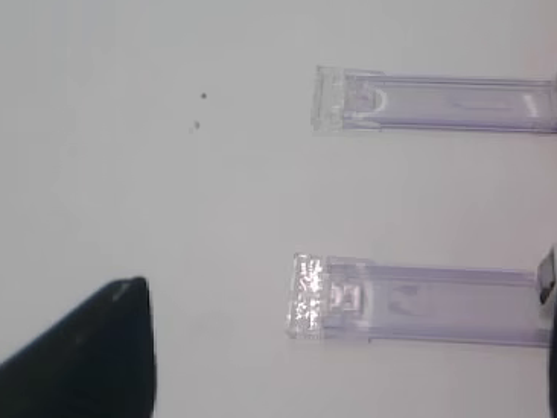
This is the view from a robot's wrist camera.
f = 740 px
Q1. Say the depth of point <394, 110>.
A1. Looks like 39 centimeters.

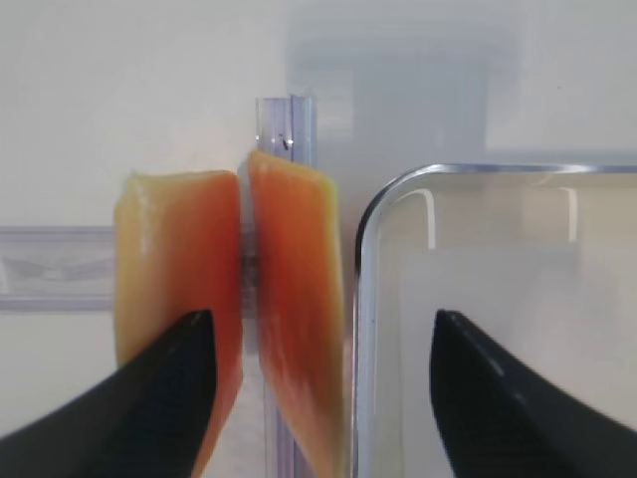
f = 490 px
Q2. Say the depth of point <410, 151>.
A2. Looks like 19 centimeters.

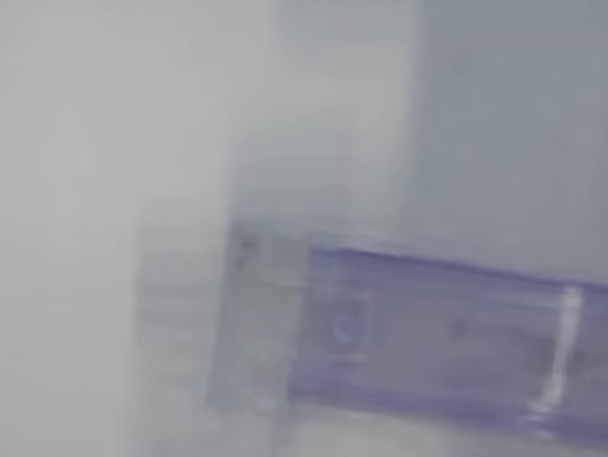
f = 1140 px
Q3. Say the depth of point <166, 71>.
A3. Looks like 23 centimeters.

